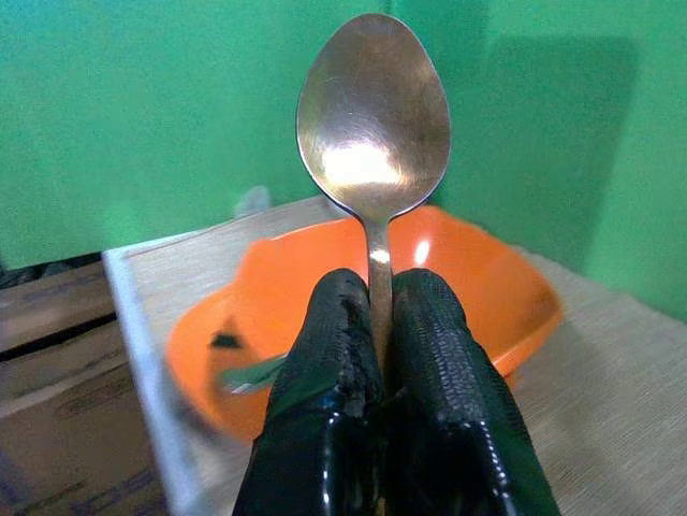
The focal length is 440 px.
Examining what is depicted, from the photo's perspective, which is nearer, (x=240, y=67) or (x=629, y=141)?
(x=629, y=141)

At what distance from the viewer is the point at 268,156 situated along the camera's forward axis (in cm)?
47.2

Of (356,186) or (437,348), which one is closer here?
(437,348)

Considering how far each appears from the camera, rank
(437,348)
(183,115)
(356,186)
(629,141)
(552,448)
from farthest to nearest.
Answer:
(183,115), (629,141), (552,448), (356,186), (437,348)

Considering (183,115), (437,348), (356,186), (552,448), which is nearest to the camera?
(437,348)

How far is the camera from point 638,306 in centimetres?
31.4

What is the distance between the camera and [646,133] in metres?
0.279

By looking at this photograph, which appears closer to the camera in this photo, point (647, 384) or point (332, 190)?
point (332, 190)

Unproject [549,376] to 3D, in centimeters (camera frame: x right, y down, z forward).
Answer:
(12.6, 7.6, 26.6)

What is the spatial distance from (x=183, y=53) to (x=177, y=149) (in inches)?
3.54

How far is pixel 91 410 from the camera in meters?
0.538

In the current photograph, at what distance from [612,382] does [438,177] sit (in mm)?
217

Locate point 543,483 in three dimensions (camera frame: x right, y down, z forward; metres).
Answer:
(0.026, 0.030, 0.056)

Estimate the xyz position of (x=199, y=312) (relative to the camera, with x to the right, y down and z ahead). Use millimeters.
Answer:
(-106, 44, 322)

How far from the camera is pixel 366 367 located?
0.065m

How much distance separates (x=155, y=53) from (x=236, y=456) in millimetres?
355

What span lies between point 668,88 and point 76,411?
2.135 ft

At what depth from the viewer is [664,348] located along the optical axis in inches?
11.00

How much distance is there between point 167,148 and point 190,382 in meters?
0.259

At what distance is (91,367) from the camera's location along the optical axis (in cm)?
54.1

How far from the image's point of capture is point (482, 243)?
1.001 ft

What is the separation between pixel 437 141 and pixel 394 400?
7.7 cm

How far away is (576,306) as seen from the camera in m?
0.322
